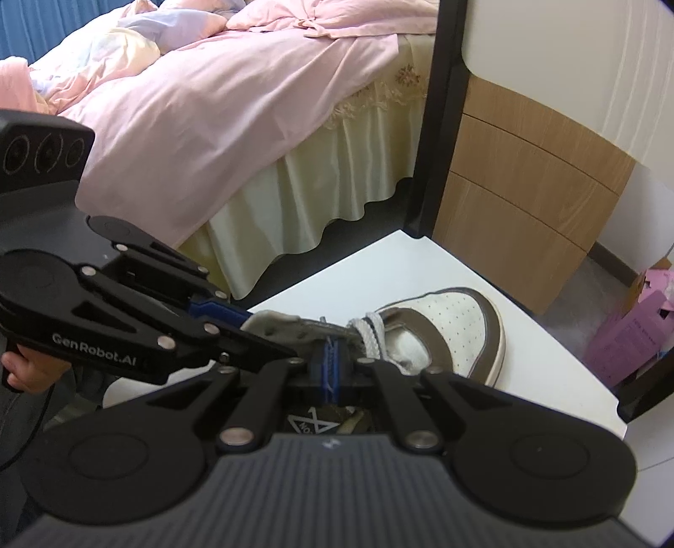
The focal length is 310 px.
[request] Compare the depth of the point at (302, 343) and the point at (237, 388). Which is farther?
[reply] The point at (302, 343).
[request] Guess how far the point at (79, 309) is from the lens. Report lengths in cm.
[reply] Approx. 8.8 centimetres.
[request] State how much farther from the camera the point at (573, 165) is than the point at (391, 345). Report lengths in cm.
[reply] Approx. 22.8 centimetres.
